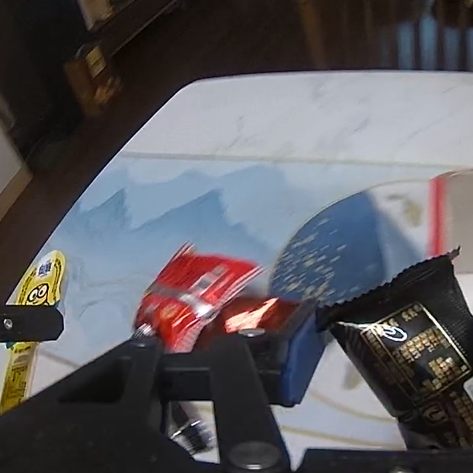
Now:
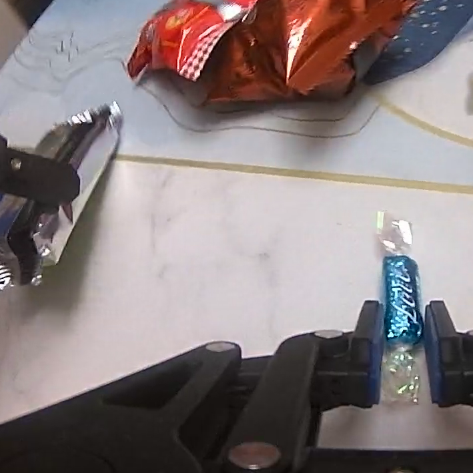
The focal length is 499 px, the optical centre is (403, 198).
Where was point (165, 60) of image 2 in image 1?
[164, 340]
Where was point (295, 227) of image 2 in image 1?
hidden
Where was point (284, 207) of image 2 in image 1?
hidden
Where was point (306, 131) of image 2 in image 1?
hidden
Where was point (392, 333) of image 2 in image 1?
out of view
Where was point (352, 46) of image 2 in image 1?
hidden
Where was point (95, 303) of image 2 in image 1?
out of view
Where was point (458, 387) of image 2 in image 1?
on the gripper
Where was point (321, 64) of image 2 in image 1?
hidden
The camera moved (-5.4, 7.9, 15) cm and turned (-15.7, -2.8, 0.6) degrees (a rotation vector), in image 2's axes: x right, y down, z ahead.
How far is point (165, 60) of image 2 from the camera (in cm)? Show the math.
In image 1: (164, 340)
Lens distortion: too large to triangulate
Depth by eye ~ 22.2 cm
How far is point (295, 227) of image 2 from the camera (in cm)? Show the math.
In image 1: hidden, so can't triangulate
Depth by eye ~ 20.7 cm
